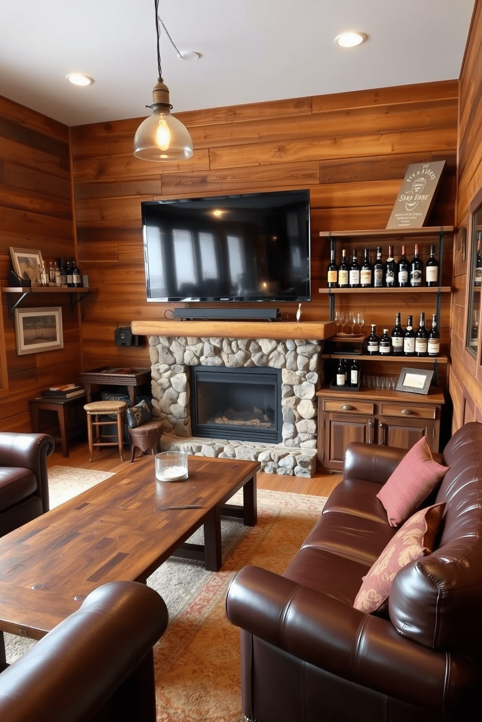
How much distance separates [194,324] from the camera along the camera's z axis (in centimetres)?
426

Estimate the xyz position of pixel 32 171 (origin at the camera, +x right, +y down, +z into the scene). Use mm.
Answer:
(-1808, -1644, 4453)

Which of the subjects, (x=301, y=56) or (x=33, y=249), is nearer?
(x=301, y=56)

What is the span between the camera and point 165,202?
446cm

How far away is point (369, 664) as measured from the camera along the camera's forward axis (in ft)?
4.25

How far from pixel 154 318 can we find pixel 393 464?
114 inches

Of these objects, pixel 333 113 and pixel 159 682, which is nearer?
pixel 159 682

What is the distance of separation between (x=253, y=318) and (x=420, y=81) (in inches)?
85.4

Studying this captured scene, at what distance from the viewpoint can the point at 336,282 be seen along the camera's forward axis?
13.4ft

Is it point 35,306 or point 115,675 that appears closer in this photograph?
point 115,675

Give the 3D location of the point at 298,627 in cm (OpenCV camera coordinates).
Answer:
(16, 73, 141)

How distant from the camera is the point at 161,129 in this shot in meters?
2.24

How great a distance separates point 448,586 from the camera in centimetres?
117

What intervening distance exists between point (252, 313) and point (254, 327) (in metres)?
0.17

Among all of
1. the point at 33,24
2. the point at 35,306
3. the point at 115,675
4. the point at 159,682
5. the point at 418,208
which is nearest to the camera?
the point at 115,675

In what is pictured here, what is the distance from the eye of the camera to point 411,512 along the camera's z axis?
2.12 metres

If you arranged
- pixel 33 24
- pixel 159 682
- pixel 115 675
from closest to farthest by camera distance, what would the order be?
pixel 115 675 → pixel 159 682 → pixel 33 24

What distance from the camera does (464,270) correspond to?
313 centimetres

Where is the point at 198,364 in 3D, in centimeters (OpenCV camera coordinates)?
(-37, 3, 450)

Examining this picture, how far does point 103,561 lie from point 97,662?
836mm

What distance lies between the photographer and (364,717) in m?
1.39

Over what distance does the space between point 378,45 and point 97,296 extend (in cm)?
321

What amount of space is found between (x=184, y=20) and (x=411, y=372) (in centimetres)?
284
